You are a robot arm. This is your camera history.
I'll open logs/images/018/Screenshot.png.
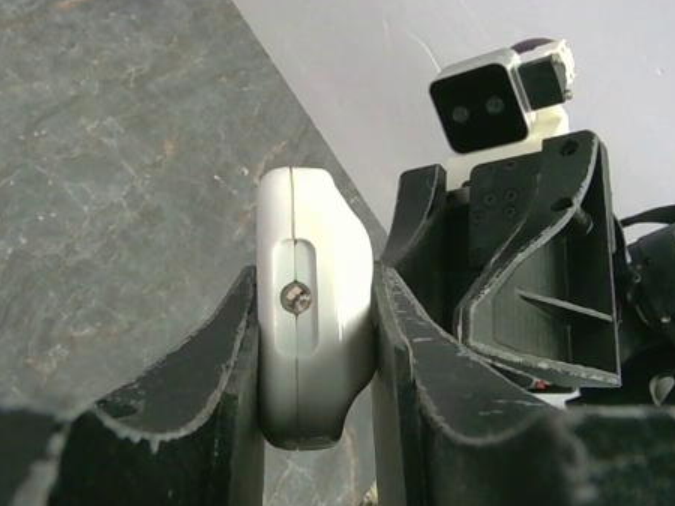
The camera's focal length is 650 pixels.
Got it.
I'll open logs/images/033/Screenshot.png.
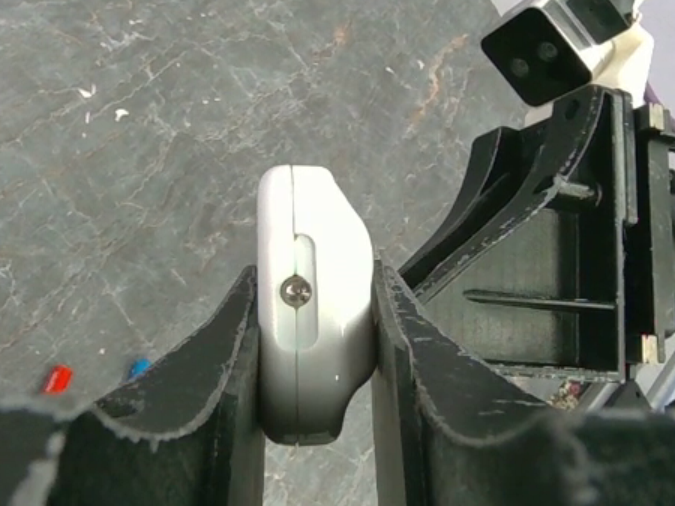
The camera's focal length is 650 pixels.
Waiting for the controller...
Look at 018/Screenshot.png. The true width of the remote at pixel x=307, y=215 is 2 cm.
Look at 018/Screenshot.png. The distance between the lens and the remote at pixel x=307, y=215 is 11 cm.
